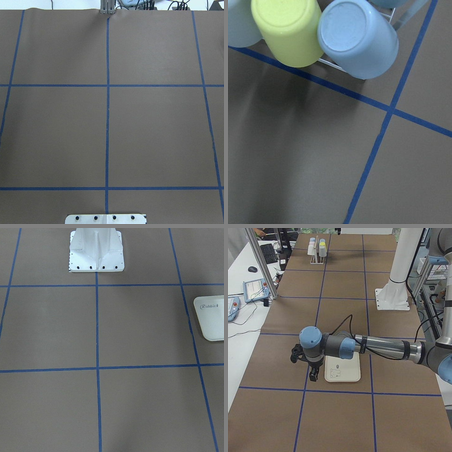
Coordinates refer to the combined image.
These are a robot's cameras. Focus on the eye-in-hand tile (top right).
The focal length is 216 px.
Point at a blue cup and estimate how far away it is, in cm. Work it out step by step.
Pixel: (357, 37)
Opposite edges: (334, 61), (380, 14)
Apparent size = sqrt((380 - 334)^2 + (61 - 14)^2) = 66 px
True size ≈ 5.9 cm
Distance from the camera = focal length * true size / apparent size = 216 * 5.9 / 66 = 19.3 cm
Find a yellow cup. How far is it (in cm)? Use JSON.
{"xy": [289, 31], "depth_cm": 18.7}
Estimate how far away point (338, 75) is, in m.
0.350
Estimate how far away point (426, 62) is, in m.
0.358
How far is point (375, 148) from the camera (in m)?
0.356
